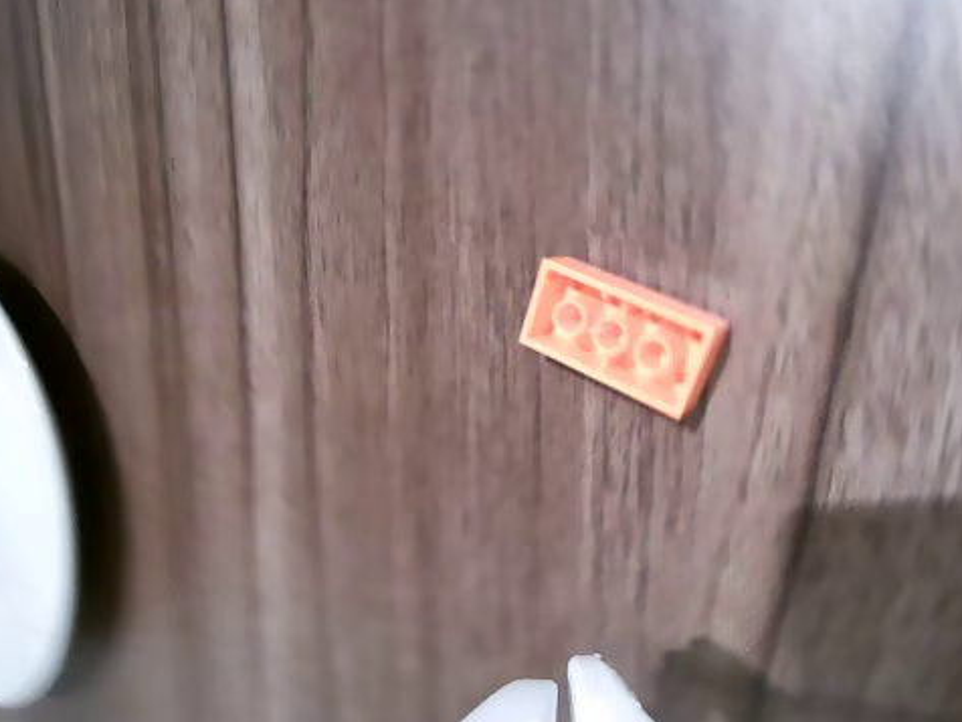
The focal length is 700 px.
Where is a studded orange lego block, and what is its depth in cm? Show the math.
Position in the image: (623, 336)
Edge pixels: (600, 383), (640, 286)
Size in pixels = √((640 − 600)² + (383 − 286)²) = 105 px
Real size ≈ 1.9 cm
Depth = focal length × real size ÷ size in pixels = 700 × 1.9 ÷ 105 = 12.7 cm
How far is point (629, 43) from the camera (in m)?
0.126
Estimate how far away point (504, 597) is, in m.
0.172
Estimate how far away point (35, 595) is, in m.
0.273
